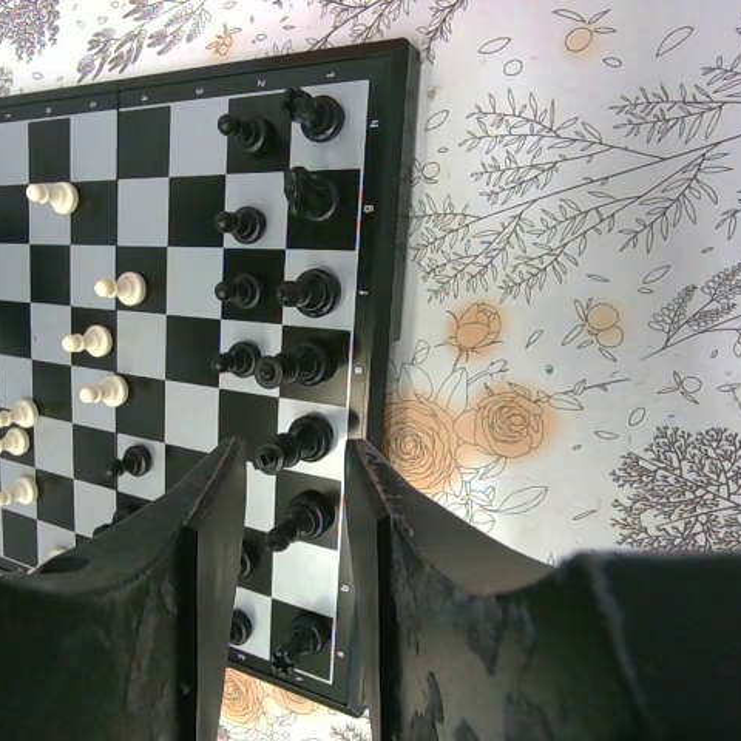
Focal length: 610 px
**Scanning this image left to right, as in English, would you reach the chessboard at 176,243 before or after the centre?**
before

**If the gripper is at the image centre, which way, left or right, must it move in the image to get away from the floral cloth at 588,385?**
left

